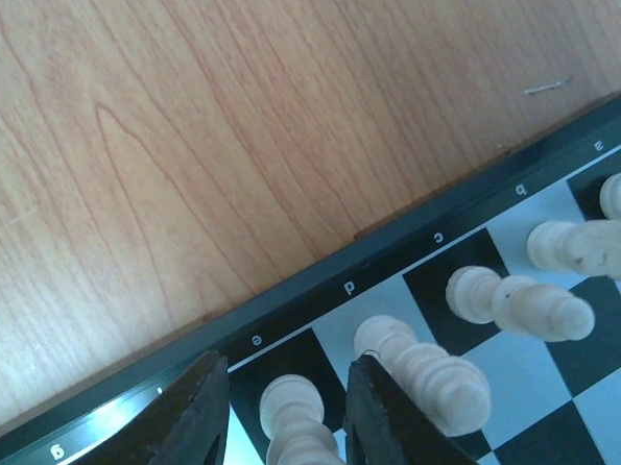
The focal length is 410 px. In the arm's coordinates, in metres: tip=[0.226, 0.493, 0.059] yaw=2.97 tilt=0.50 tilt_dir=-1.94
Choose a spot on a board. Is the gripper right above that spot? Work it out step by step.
Board: pixel (552, 430)
Spot straight below the gripper: (283, 349)
Error right in the image ~ 0.087 m
Error up in the image ~ -0.028 m
Image right, in the arm's axes = (cos(yaw), sin(yaw)) = (cos(2.97), sin(2.97)) = (-0.985, 0.171)
Image up, in the arm's axes = (-sin(yaw), cos(yaw)) = (-0.171, -0.985)
Move = error right * image right + error up * image up = 0.087 * (-0.985, 0.171) + (-0.028) * (-0.171, -0.985) = (-0.081, 0.042) m
New position = tip + move = (0.226, 0.493) + (-0.081, 0.042) = (0.145, 0.535) m
Length of the move = sqrt((-0.081)**2 + 0.042**2) = 0.091 m
Lined up (within 0.02 m)? 0.091 >= 0.02, so no
